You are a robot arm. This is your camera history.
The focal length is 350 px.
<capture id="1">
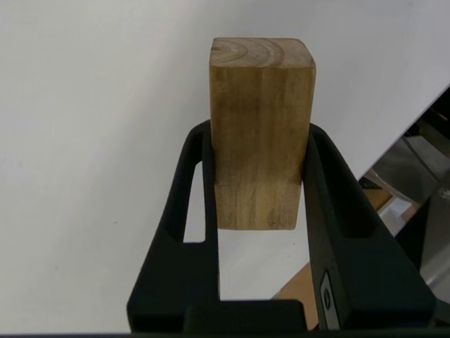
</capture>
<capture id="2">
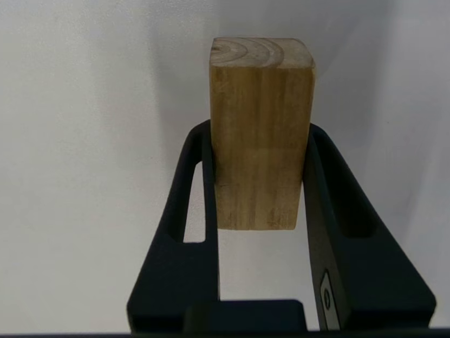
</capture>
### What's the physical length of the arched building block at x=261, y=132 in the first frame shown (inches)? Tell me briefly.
I'd guess 2.5 inches.

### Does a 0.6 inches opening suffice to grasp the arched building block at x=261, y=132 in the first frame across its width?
No.

